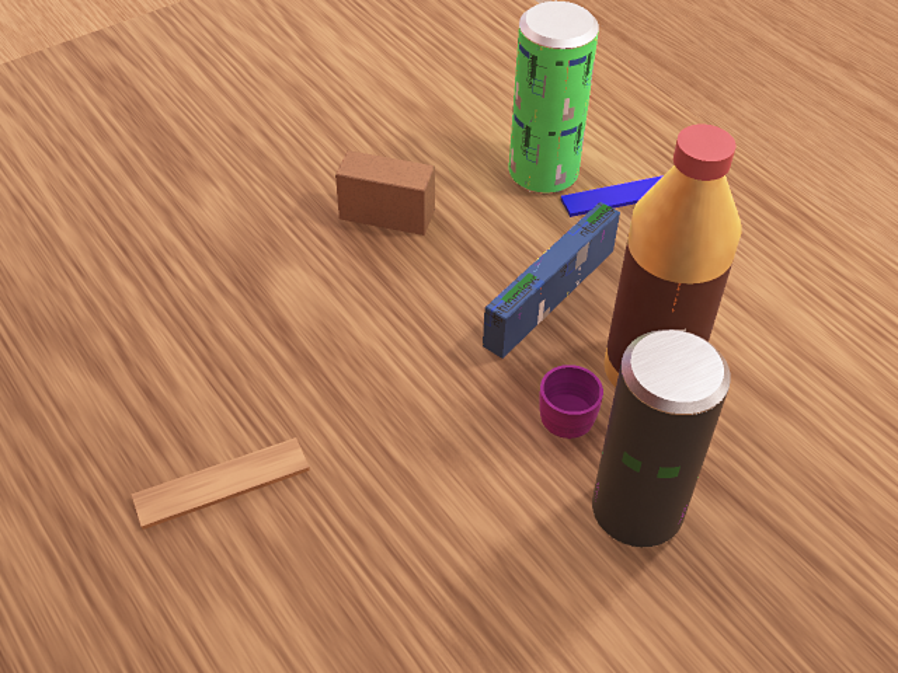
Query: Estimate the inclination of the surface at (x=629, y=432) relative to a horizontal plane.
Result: 90°
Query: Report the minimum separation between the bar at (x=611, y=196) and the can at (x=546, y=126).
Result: 0.4 cm
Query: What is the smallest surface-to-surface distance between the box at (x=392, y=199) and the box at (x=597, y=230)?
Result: 9.6 cm
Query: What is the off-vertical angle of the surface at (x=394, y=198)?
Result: 0°
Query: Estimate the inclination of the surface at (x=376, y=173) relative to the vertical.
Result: 89°
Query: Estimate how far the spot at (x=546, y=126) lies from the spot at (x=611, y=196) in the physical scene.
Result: 8.1 cm
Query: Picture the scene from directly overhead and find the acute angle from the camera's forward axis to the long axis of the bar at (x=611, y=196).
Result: 72°
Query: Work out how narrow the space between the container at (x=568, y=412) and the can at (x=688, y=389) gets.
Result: 3.1 cm
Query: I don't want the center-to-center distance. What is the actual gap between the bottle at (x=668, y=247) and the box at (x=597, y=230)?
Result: 4.7 cm
